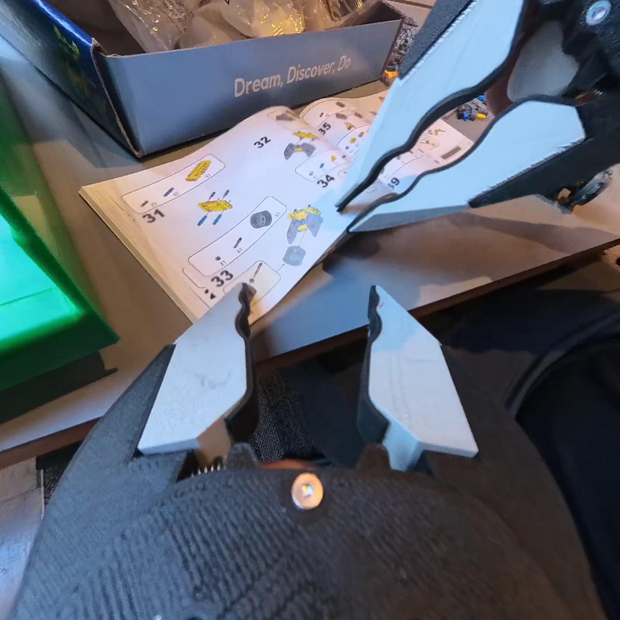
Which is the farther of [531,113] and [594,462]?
[594,462]

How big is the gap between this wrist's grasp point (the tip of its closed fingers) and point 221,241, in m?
0.063

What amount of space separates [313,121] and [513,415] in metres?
0.338

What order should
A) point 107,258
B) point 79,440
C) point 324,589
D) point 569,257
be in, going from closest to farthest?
1. point 324,589
2. point 79,440
3. point 107,258
4. point 569,257

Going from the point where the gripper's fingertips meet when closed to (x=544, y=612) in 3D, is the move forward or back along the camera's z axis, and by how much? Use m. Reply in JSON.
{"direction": "back", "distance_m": 0.115}

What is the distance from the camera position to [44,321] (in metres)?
0.079

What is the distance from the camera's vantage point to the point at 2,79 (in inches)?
7.36

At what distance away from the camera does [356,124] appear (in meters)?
0.240

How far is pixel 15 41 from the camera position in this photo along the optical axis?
0.620 feet

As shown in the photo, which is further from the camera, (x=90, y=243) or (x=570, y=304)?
(x=570, y=304)

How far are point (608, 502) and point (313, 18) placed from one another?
1.606 feet

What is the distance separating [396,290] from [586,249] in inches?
9.06

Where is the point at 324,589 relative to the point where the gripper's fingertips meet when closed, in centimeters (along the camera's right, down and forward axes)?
(0.2, 5.7, -11.3)

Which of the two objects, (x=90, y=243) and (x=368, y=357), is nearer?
(x=368, y=357)

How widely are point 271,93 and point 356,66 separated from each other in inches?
4.91

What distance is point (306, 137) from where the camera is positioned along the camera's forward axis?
200 millimetres

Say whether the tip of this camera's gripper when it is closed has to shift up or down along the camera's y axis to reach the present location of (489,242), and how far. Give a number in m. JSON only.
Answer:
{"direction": "up", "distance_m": 0.045}

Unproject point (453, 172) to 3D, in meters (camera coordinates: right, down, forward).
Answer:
(0.065, -0.063, 0.119)

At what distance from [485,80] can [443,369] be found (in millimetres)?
115

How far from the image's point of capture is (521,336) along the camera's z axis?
29.7cm

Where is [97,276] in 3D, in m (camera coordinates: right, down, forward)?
(-0.115, -0.018, 0.141)

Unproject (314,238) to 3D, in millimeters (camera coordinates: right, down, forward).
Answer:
(3, -46, 167)

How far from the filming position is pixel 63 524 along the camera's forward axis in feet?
0.160

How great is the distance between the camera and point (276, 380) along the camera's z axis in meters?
0.806

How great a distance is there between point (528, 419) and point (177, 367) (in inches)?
12.20

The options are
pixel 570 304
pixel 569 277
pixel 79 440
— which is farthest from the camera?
pixel 569 277

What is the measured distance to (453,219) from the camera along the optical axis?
0.233 m
